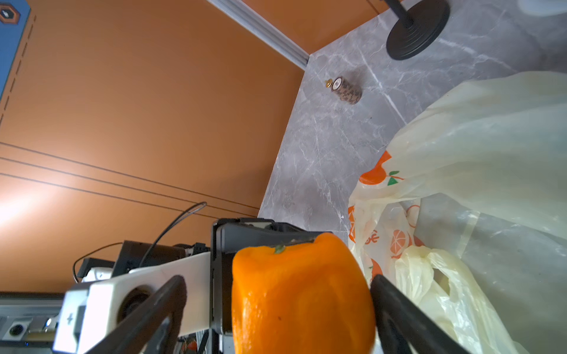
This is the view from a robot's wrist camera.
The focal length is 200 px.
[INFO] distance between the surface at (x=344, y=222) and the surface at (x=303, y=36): 65.0cm
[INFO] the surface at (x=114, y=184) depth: 61.9cm
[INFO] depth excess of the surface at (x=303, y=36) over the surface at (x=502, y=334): 57.1cm
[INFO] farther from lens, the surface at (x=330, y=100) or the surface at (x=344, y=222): the surface at (x=330, y=100)
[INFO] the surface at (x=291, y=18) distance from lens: 67.8cm
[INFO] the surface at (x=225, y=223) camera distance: 16.7cm
